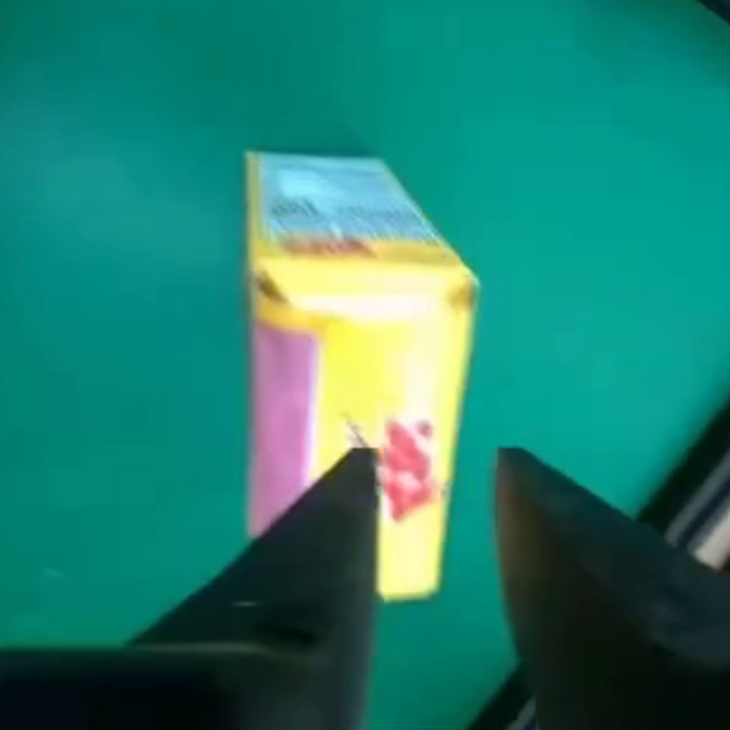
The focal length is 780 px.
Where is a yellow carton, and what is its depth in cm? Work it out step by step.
Pixel: (349, 351)
Opposite edges: (252, 376), (465, 376)
Size in the image = 465 - 252 = 213 px
Physical size ~ 4.0 cm
Depth = focal length * physical size / size in the image = 780 * 4.0 / 213 = 14.6 cm
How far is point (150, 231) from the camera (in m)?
0.248
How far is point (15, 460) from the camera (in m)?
0.278
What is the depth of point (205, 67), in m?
0.229
